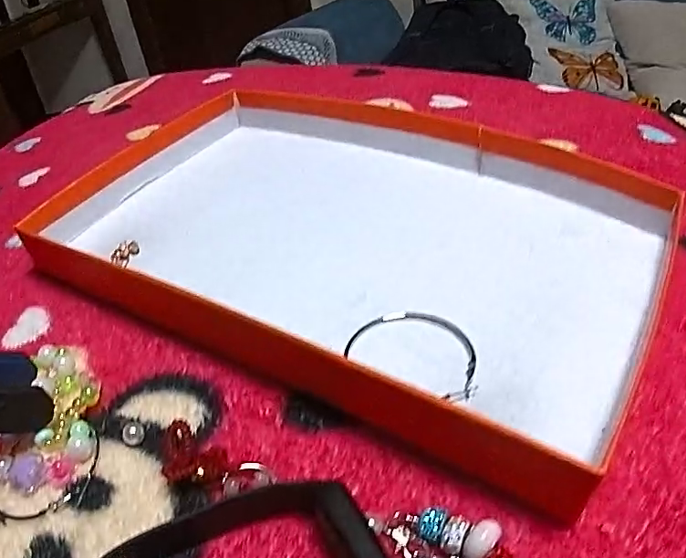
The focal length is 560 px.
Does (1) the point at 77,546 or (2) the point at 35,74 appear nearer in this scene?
(1) the point at 77,546

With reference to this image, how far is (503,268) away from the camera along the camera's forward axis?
0.245 m

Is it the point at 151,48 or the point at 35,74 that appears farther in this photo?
the point at 35,74

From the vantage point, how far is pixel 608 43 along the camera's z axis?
1452mm

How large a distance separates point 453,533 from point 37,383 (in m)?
0.174

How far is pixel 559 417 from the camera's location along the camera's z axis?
179mm

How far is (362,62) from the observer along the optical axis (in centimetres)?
152.6

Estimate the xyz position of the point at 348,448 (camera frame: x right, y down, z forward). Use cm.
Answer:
(0.2, 5.5, 17.7)

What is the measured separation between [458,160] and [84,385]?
23.2 centimetres

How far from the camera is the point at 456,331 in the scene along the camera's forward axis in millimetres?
215

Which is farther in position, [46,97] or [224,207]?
[46,97]

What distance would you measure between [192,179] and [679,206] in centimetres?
27.4

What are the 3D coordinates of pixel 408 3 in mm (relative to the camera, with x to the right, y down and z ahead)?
(240, -952, 1744)

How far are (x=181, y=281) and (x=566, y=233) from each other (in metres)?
0.188

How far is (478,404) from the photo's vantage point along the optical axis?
0.609ft

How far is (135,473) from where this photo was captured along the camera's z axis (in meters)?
0.172

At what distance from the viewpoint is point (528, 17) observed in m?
1.488

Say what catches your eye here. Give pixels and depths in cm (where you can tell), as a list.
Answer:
- orange tray (317, 360): 17.4 cm
- black band (326, 515)
- pink flower bead (55, 467): 17.2 cm
- red knot charm (194, 459): 16.8 cm
- silver hoop (412, 343)
